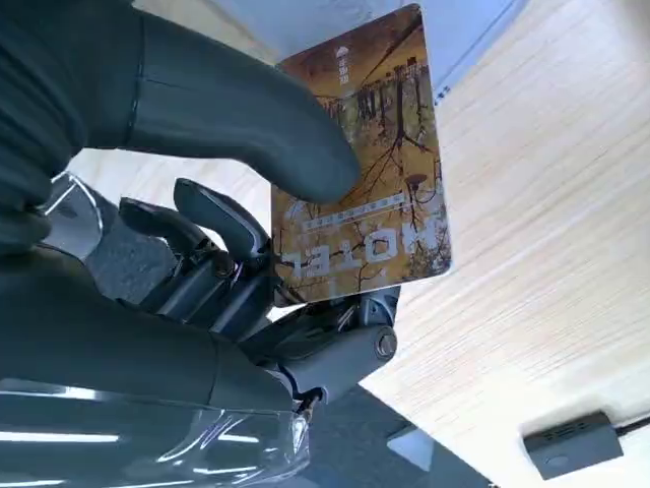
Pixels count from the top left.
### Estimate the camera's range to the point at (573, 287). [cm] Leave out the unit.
27.5

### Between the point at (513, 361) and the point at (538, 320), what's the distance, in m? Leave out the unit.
0.043

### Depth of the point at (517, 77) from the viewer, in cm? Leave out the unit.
19.6

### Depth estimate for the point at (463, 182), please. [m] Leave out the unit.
0.228

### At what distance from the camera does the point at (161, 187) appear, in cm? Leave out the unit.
22.9

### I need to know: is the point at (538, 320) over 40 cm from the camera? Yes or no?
no

